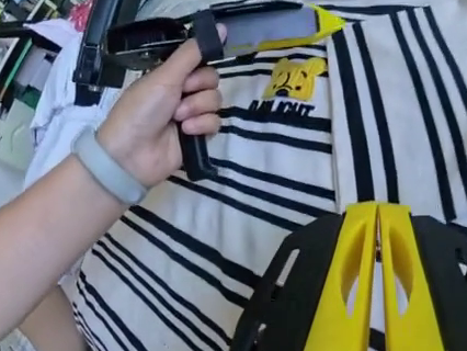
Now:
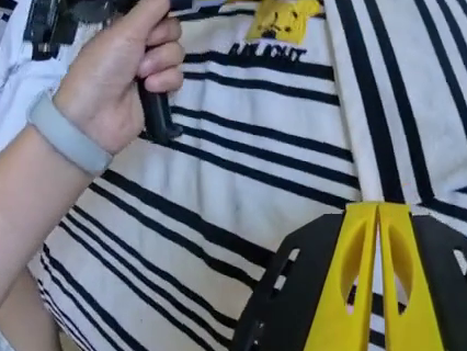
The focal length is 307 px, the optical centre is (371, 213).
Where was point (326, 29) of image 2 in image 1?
[328, 85]
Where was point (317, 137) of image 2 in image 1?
[319, 183]
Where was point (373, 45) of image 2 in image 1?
[365, 99]
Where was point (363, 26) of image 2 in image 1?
[358, 82]
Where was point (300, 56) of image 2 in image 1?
[309, 111]
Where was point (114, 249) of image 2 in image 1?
[143, 278]
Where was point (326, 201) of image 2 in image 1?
hidden
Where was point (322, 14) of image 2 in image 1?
[326, 72]
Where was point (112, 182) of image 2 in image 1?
[144, 218]
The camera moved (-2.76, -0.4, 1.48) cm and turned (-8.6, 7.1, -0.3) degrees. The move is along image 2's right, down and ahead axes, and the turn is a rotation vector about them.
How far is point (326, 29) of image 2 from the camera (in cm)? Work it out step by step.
Match in image 1: (328, 85)
Lens distortion: too large to triangulate
Depth by eye ≈ 19.5 cm
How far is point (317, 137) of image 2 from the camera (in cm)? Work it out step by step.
Match in image 1: (319, 183)
Lens distortion: small
With the camera's turn undone = (319, 183) rotated by (8.6, -7.1, 0.3) degrees = (277, 133)
Shift in x = 277 - 317 = -40 px
Pixels from centre = 277 - 371 = -94 px
Depth = (focal length * move right - pixels from centre * move ahead) / shift = (307 * (-2.76) - (-94) * 1.48) / (-40) = (-847.32 - (-139.12)) / (-40) = -708.2 / (-40) = 17.7 cm
